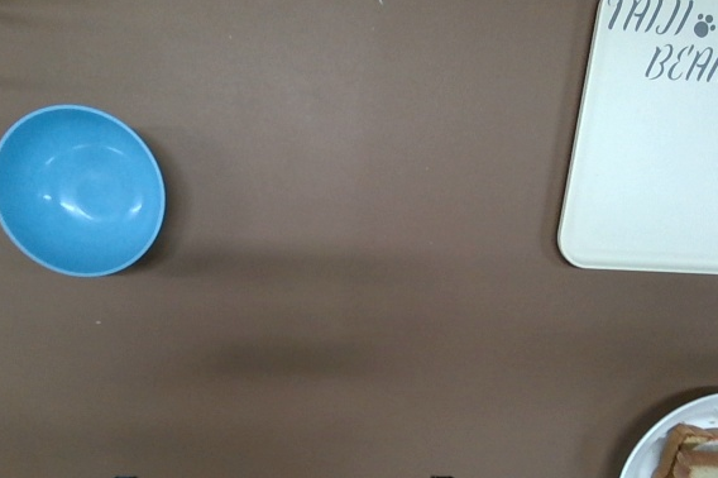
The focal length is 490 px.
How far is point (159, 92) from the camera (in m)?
0.421
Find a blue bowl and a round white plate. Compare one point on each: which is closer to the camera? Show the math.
Blue bowl: pixel (76, 178), depth ≈ 42.1 cm
Round white plate: pixel (699, 412), depth ≈ 52.2 cm
Depths: 42.1 < 52.2
Closer: blue bowl
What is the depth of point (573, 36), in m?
0.437
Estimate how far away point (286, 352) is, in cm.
49.0
